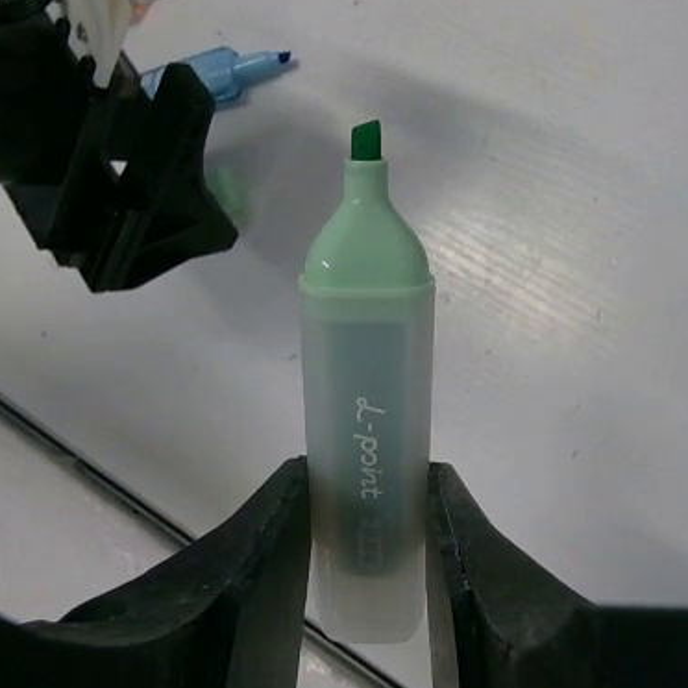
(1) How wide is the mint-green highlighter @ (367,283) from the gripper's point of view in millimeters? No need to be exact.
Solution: About 23 millimeters.
